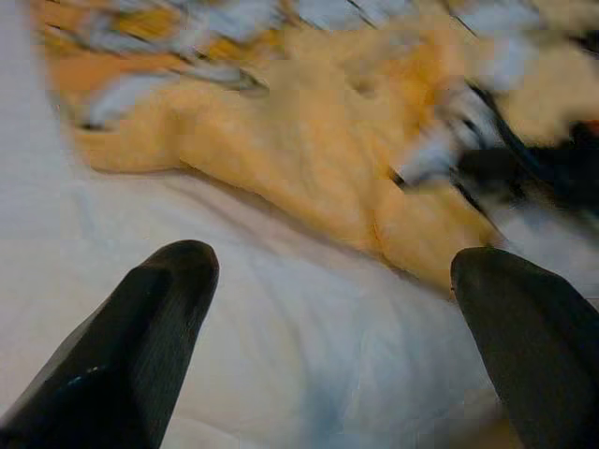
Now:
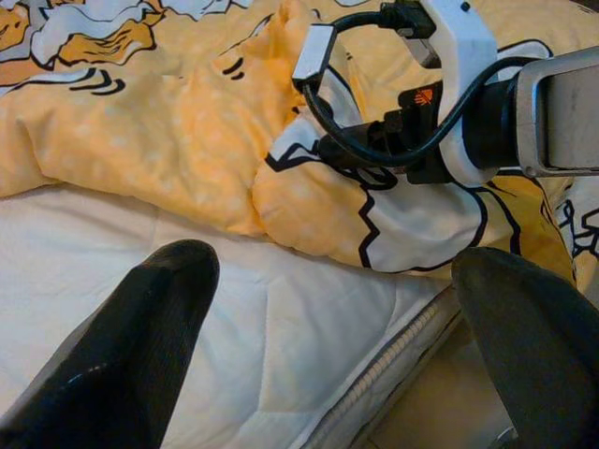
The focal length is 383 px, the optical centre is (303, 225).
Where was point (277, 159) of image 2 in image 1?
[406, 181]
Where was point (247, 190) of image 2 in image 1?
[366, 205]
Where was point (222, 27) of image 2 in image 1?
[354, 46]
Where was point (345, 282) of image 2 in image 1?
[449, 320]
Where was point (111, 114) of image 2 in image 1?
[253, 116]
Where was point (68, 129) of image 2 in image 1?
[213, 123]
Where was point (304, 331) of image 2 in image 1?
[399, 361]
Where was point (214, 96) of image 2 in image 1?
[343, 111]
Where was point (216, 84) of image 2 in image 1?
[346, 99]
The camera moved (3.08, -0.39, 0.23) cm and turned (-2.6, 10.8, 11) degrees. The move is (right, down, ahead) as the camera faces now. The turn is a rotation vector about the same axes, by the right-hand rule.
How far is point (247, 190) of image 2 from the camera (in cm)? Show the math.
Match in image 1: (366, 205)
Lens distortion: small
With the camera's turn undone = (366, 205) rotated by (2.6, -10.8, -11) degrees = (287, 183)
Disparity in x = 287 − 247 = 40 px
Pixels from centre = 287 − 303 = -16 px
Depth = (focal length × move right − pixels from centre × move ahead) ÷ disparity = (383 × 3.08 − (-16) × 0.23) ÷ 40 = (1179.64 − (-3.68)) ÷ 40 = 1183.32 ÷ 40 = 29.6 cm
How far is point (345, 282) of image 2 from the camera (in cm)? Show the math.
Match in image 1: (449, 320)
Lens distortion: small
With the camera's turn undone = (449, 320) rotated by (2.6, -10.8, -11) degrees = (383, 276)
Disparity in x = 383 − 345 = 38 px
Pixels from centre = 383 − 303 = 80 px
Depth = (focal length × move right − pixels from centre × move ahead) ÷ disparity = (383 × 3.08 − 80 × 0.23) ÷ 38 = (1179.64 − 18.4) ÷ 38 = 1161.24 ÷ 38 = 30.6 cm
